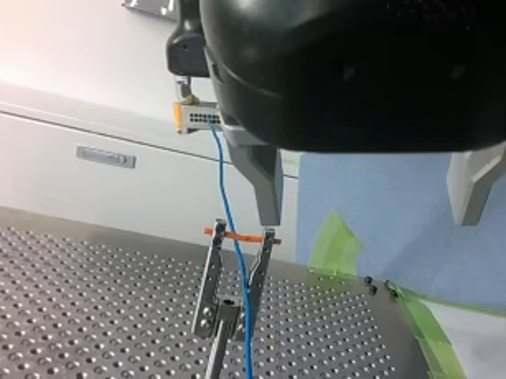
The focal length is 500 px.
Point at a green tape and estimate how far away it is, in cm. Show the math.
Location: (337, 246)
Endpoints: (317, 238), (360, 251)
Size in pixels = sqrt((360 - 317)**2 + (251 - 238)**2) = 45 px
Actual size ~ 6.9 cm
Distance = focal length * actual size / size in pixels = 500 * 6.9 / 45 = 76.7 cm
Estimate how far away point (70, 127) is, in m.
1.055
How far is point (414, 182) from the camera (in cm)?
108.3
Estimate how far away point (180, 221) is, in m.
1.126
